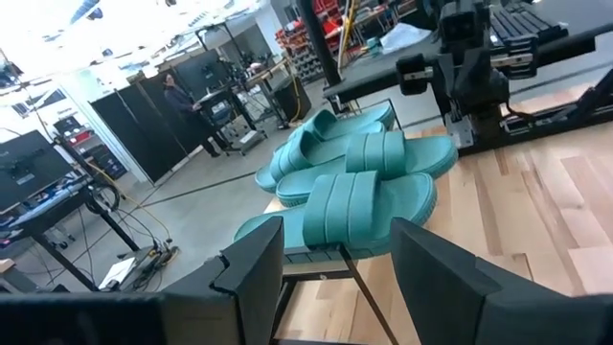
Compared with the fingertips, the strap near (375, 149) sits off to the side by 2.9 inches right.
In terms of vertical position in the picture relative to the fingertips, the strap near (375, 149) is further up.
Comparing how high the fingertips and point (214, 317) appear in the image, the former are higher.
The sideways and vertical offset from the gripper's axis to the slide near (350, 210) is 1.2 inches right and 3.4 inches down.
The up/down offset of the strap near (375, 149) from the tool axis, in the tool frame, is 1.9 inches down.
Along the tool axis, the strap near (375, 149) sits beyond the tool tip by 11.3 inches.
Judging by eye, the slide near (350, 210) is 12.5 inches from the camera.
